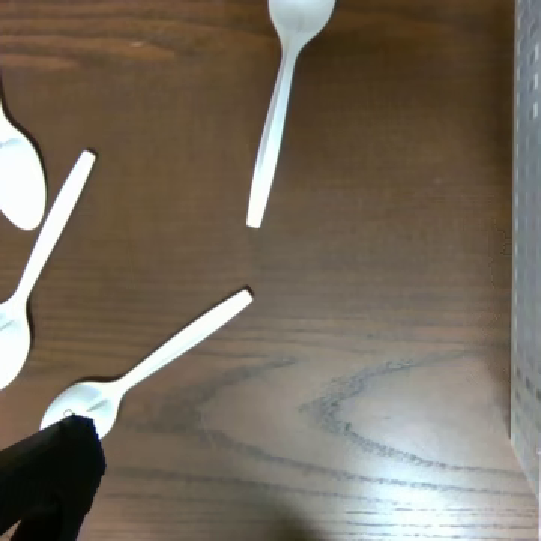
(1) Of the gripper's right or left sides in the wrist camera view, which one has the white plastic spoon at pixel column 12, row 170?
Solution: left
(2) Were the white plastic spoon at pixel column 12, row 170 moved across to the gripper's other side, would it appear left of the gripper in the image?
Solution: no
